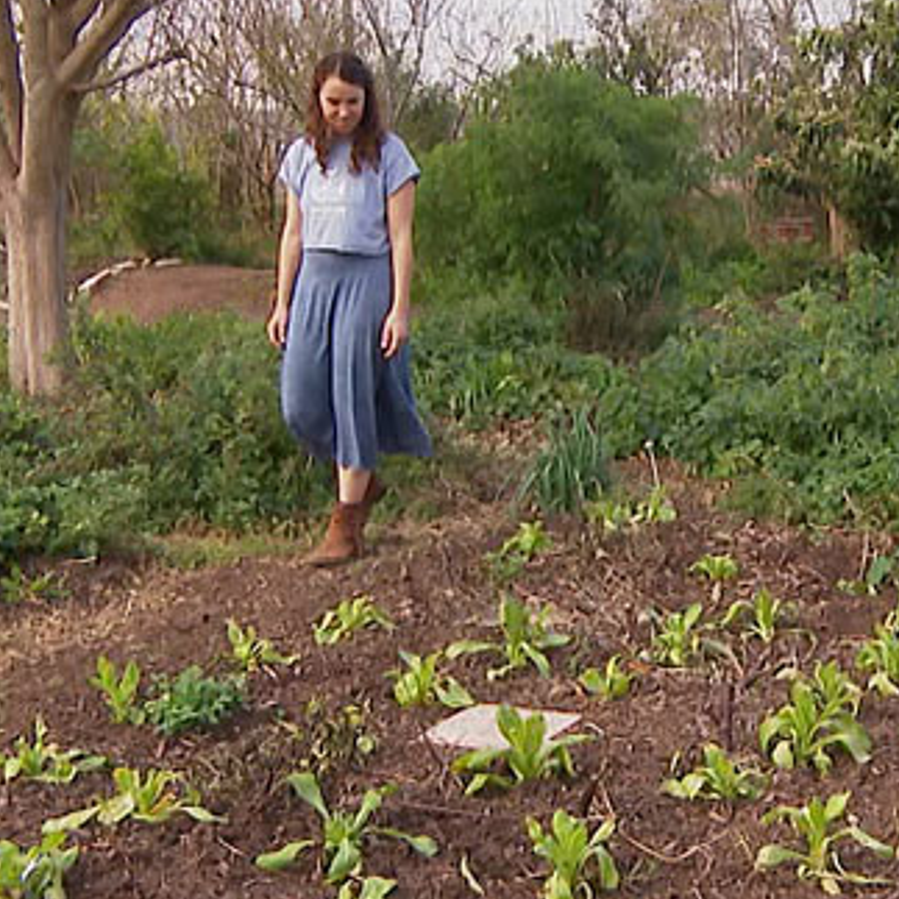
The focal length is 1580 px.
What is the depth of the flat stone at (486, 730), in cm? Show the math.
Edge pixels: (429, 728), (576, 726)
Real size ≈ 33.4 cm
Apparent size = √((576 - 429)² + (728 - 726)²) = 147 px
Depth = focal length · real size / apparent size = 1580 · 33.4 / 147 = 359.0 cm
